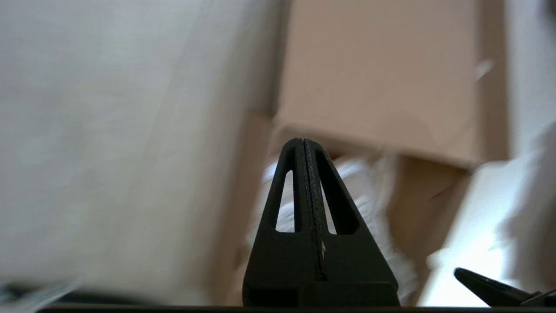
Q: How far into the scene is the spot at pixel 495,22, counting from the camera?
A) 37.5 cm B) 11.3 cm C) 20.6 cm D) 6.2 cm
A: A
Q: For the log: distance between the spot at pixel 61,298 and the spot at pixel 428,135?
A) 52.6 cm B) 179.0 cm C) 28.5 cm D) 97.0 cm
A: A
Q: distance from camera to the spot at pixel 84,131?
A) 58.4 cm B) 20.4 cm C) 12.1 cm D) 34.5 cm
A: D
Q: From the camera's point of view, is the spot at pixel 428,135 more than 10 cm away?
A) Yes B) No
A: A
